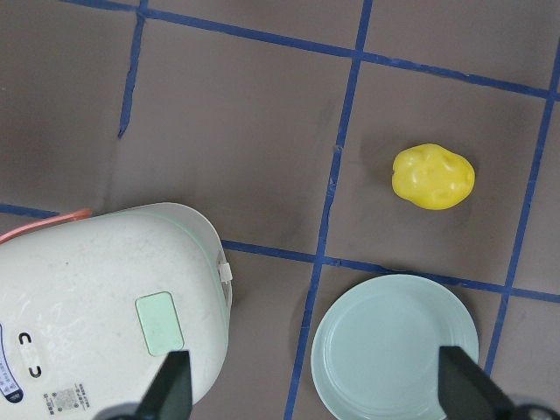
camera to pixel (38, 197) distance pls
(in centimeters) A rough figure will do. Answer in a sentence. Seen from the camera, pixel (38, 197) lies at a depth of 46 cm.
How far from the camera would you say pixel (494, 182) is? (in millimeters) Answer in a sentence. Pixel (494, 182) appears at a camera distance of 485 mm.
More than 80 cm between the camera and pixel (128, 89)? no
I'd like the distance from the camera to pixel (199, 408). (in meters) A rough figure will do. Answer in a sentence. Seen from the camera, pixel (199, 408) lies at a depth of 0.49 m.
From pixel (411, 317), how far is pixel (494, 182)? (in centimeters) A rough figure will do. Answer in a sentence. As the crow flies, pixel (411, 317) to pixel (494, 182) is 19 cm.
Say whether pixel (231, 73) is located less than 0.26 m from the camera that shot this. no
